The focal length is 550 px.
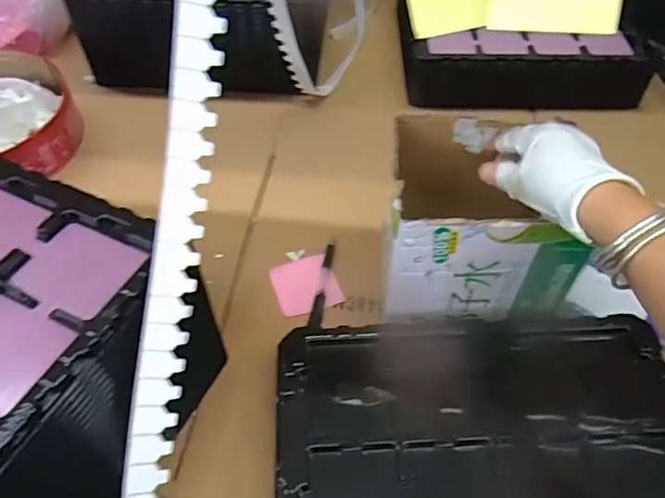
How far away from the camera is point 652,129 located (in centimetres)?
87.8

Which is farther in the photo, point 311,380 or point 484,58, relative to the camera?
point 484,58

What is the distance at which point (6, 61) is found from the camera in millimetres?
870

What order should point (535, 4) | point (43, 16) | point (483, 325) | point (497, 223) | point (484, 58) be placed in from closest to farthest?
point (535, 4)
point (497, 223)
point (483, 325)
point (484, 58)
point (43, 16)

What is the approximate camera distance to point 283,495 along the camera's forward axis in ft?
1.467

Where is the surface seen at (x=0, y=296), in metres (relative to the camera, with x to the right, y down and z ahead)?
(-0.258, 0.037, 0.425)

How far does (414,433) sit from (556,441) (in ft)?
0.447

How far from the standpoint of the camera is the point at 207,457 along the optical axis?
556 mm

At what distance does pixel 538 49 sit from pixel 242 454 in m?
0.724

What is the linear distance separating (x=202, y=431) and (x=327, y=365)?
0.500 ft

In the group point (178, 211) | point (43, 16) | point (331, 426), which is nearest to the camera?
point (178, 211)

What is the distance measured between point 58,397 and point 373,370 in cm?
28.7

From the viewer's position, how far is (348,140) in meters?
0.811

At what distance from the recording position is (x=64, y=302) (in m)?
0.423

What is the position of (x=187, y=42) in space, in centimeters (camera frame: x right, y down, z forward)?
(-9.4, -13.4, 35.2)

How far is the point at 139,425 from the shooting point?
39.2cm

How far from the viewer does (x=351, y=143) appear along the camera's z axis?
0.807m

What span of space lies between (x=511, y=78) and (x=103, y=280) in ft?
2.266

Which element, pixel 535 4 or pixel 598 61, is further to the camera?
pixel 598 61

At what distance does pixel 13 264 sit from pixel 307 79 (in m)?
0.519

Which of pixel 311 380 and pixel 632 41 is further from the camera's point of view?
pixel 632 41

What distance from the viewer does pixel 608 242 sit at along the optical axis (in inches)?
14.98

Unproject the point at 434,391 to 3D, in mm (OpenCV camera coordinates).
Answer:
(102, 142, 545)
